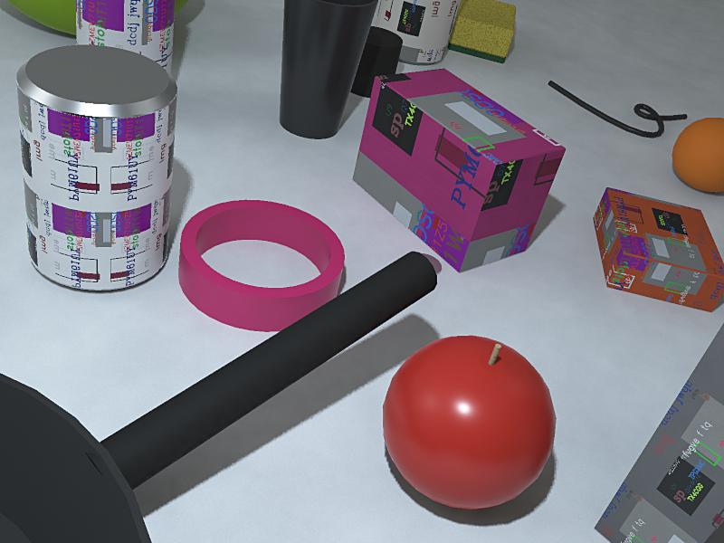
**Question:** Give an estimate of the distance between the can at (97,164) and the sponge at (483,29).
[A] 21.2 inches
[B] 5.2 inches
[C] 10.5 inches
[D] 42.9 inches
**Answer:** [A] 21.2 inches

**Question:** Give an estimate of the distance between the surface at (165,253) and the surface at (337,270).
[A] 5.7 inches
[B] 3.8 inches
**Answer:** [B] 3.8 inches

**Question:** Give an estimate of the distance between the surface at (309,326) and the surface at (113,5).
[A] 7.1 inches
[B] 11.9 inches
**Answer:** [B] 11.9 inches

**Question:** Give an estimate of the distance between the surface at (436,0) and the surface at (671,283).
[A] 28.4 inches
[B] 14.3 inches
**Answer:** [B] 14.3 inches

